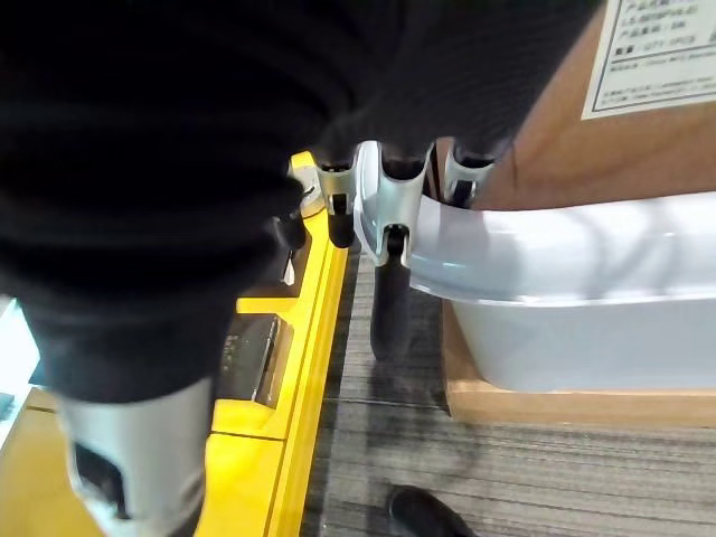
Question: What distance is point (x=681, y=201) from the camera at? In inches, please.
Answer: approximately 5.3in

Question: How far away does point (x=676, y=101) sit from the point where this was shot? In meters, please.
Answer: approximately 0.147m

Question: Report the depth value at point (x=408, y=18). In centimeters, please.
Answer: approximately 5.5cm

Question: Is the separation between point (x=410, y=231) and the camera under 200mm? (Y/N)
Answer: Y

